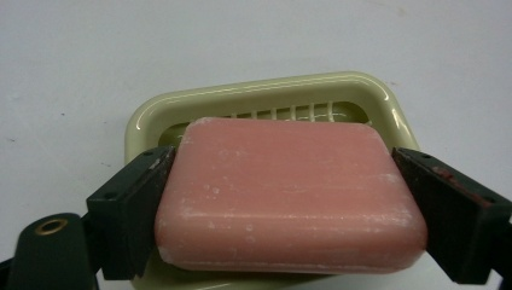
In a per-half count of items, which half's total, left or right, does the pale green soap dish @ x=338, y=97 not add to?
left
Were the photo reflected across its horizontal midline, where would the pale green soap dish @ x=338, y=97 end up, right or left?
right
